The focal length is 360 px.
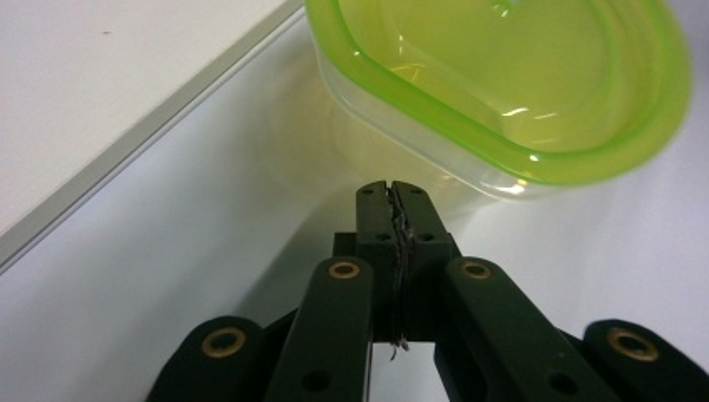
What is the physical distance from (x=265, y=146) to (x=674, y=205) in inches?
6.84

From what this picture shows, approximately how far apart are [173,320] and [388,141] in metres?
0.093

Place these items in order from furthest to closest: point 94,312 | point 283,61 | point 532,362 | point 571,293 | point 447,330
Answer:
point 283,61 > point 571,293 > point 94,312 > point 447,330 > point 532,362

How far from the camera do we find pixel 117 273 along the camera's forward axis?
0.109 m

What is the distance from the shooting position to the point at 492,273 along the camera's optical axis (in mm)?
72

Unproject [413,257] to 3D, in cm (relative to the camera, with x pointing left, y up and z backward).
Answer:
(-1.3, -1.2, -7.8)

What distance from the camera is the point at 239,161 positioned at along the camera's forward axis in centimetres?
13.1

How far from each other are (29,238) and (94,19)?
0.080m

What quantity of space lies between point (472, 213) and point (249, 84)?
0.101 m

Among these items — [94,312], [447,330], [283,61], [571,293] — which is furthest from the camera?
[283,61]

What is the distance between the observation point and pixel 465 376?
0.065 m

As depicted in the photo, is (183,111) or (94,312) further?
(183,111)

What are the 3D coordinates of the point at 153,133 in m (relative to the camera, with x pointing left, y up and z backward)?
(0.069, 0.023, -0.124)

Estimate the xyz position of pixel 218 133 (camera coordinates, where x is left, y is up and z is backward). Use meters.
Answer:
(0.050, 0.025, -0.134)

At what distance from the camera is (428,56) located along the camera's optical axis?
0.164m

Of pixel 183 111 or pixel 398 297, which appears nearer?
pixel 398 297

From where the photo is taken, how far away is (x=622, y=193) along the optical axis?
153 mm

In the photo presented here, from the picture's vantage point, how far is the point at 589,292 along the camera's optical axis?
132 millimetres

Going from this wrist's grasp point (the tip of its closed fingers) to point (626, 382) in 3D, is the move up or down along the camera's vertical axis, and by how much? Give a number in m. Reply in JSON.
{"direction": "down", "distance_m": 0.018}

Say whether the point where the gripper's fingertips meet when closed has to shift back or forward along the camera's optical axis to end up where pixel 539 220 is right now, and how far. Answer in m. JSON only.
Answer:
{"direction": "forward", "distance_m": 0.028}

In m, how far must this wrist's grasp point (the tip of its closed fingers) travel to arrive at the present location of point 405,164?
0.030

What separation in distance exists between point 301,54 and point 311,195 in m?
0.066

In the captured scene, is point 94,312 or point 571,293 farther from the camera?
point 571,293

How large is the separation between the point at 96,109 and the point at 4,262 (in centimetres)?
5.1

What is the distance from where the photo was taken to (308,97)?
0.147m

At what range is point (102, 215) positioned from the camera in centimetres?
11.5

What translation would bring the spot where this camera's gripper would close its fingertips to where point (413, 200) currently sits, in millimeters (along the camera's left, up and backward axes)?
(-6, 8, 17)
